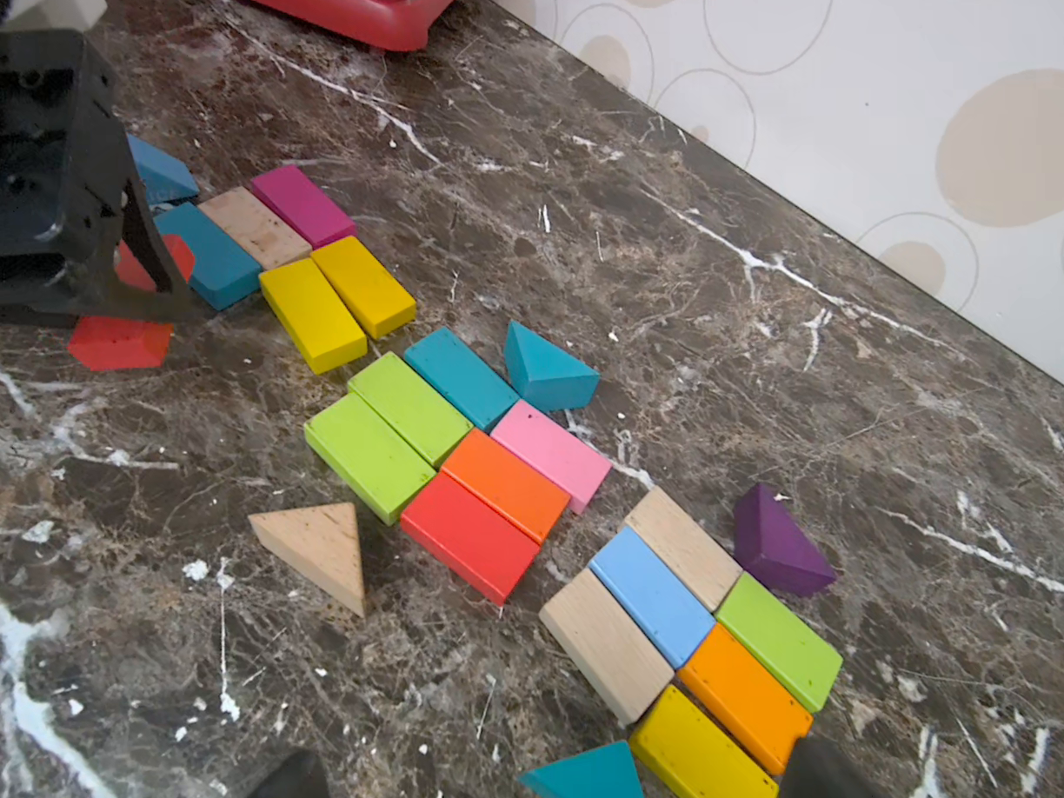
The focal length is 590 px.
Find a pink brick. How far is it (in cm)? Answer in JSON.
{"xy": [566, 460], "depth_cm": 30.3}
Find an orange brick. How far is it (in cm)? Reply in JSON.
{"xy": [740, 692], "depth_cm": 26.4}
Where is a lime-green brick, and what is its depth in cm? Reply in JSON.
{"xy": [392, 388], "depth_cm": 29.9}
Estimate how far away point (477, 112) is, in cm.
45.7
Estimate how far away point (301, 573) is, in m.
0.248
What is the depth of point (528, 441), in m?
0.302
